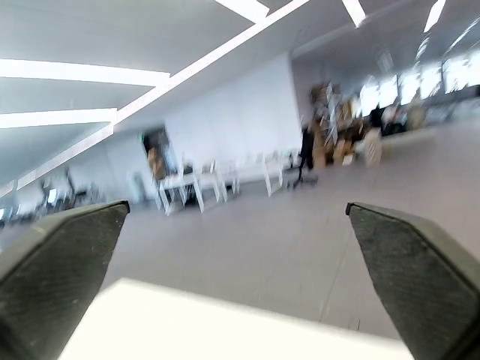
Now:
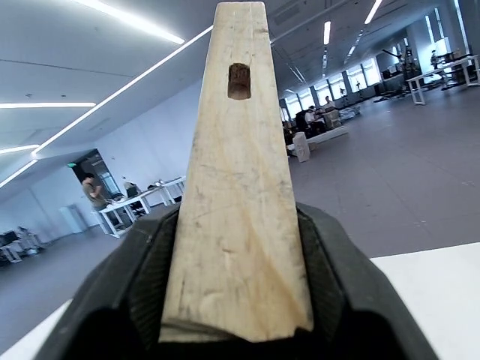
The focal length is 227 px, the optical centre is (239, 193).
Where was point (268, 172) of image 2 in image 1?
out of view
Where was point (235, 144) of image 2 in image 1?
moved
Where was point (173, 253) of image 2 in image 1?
moved
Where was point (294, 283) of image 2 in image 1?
out of view
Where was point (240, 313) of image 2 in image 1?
out of view
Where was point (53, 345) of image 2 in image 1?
on the gripper
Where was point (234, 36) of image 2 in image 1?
out of view
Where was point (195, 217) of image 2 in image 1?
moved
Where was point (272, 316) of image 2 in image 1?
out of view
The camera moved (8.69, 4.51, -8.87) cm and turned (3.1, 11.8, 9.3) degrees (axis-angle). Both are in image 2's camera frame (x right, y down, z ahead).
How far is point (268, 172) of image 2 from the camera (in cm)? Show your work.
Match in image 1: out of view, so can't triangulate
Depth ≈ 8.3 cm
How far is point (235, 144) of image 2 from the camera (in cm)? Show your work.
Match in image 1: it moved, so can't triangulate
Depth ≈ 9.0 cm
